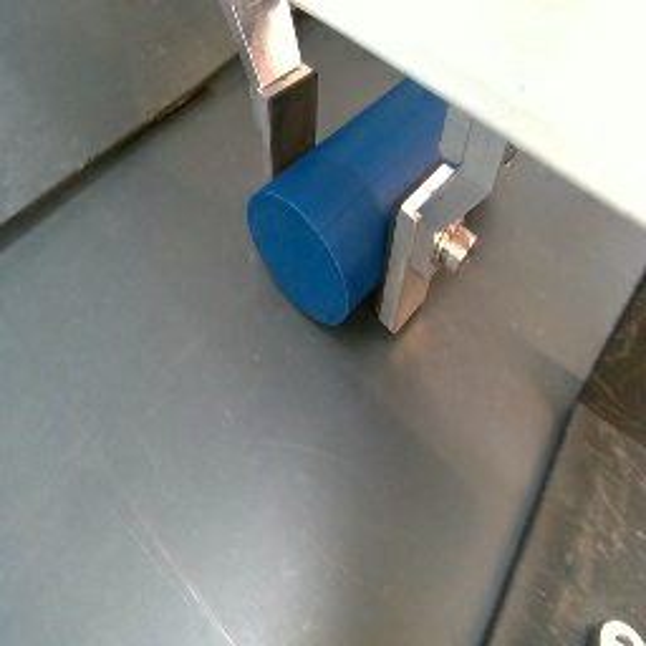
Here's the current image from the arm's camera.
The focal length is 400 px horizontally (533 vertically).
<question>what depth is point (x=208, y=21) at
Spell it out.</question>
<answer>twenty-one centimetres</answer>
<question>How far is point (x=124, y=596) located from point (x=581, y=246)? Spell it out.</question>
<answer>eighteen centimetres</answer>
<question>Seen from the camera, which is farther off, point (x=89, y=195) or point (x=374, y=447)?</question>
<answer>point (x=89, y=195)</answer>
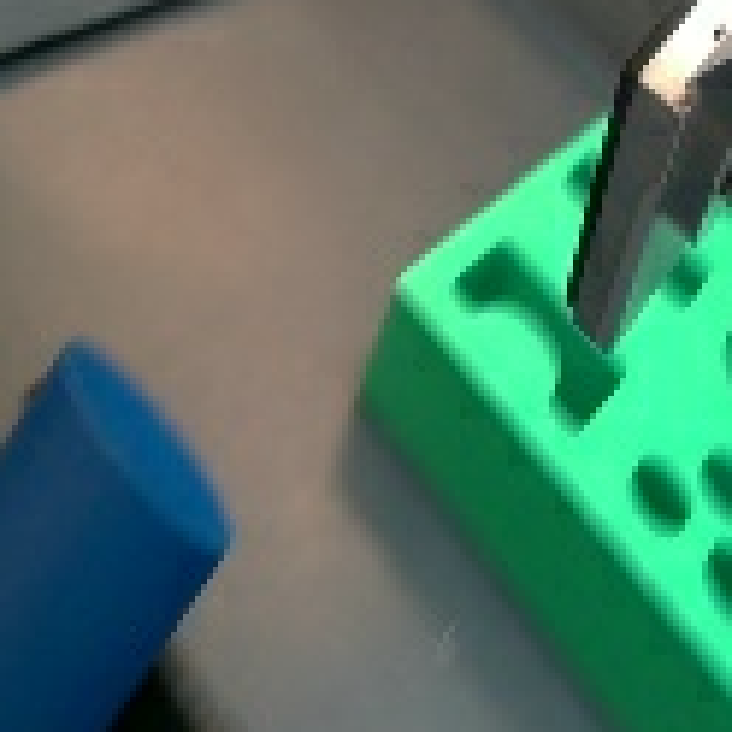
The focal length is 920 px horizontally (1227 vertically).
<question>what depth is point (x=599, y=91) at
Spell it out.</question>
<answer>fifty-four centimetres</answer>
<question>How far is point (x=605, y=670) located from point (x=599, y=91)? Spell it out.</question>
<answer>thirty centimetres</answer>
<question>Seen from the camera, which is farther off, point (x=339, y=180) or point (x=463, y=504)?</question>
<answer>point (x=339, y=180)</answer>
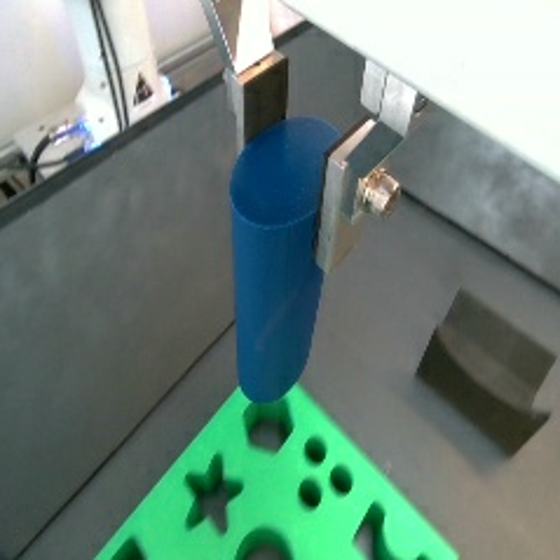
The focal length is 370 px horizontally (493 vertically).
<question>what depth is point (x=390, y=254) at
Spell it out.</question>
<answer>fifty-six centimetres</answer>
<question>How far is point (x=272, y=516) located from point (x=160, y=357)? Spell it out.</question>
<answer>nineteen centimetres</answer>
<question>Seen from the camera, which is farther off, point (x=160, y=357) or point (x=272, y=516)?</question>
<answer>point (x=160, y=357)</answer>
